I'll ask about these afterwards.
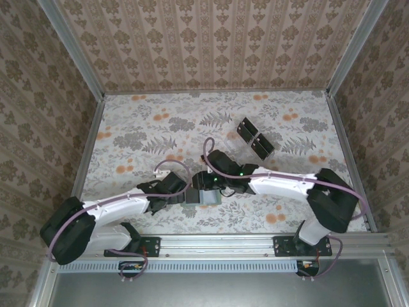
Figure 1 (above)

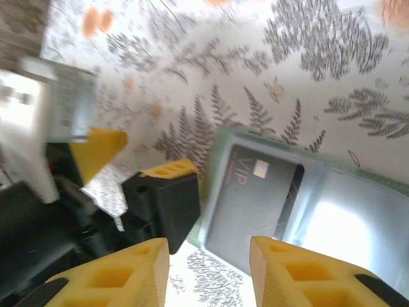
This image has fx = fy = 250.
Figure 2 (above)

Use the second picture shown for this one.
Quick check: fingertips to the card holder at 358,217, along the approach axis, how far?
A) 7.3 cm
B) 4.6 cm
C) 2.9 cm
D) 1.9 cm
B)

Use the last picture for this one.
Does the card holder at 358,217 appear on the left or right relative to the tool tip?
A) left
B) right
B)

